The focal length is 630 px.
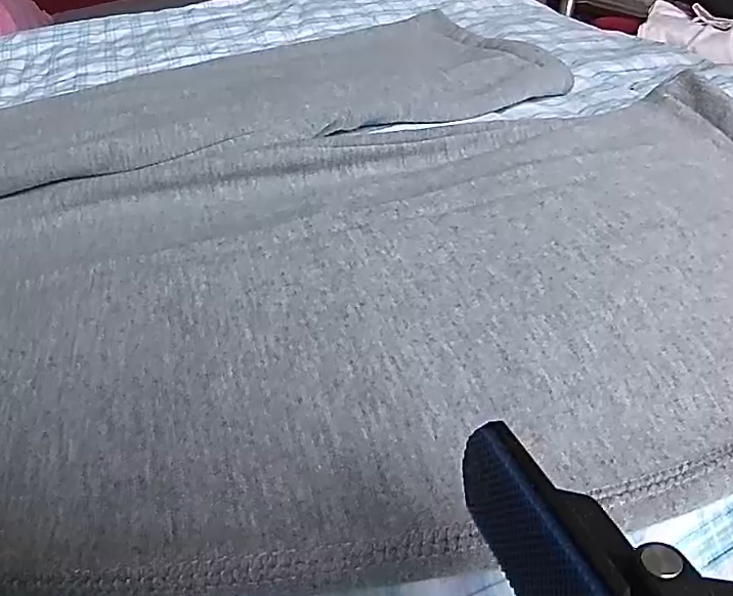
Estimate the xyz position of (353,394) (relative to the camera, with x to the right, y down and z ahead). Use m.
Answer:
(-0.003, 0.024, 0.157)

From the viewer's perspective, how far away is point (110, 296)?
0.191 metres

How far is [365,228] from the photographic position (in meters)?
0.218

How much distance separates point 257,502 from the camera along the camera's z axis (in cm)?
13.2

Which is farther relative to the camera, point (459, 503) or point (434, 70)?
point (434, 70)

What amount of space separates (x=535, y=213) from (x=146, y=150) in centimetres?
20.3

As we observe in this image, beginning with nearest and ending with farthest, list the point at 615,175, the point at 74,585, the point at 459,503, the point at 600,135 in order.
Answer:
the point at 74,585 → the point at 459,503 → the point at 615,175 → the point at 600,135

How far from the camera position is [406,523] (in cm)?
13.0

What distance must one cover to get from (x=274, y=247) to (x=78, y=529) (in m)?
0.117

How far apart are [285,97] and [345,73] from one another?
6.1 cm

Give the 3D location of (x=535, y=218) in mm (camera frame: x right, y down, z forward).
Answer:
(62, -27, 221)

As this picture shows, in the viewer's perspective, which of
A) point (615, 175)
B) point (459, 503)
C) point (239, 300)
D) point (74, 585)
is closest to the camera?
point (74, 585)

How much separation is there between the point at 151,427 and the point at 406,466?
6.2cm

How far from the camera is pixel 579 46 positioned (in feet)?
1.747

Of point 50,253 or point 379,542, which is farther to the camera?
point 50,253

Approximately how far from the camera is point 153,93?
0.451 metres

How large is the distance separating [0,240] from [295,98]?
0.228m

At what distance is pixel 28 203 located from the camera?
0.272 m

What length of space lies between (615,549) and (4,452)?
137 mm

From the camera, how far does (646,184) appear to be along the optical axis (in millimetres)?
248

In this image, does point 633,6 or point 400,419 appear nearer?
point 400,419

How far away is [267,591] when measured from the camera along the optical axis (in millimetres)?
119

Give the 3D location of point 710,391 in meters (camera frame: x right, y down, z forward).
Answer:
(0.099, 0.027, 0.157)
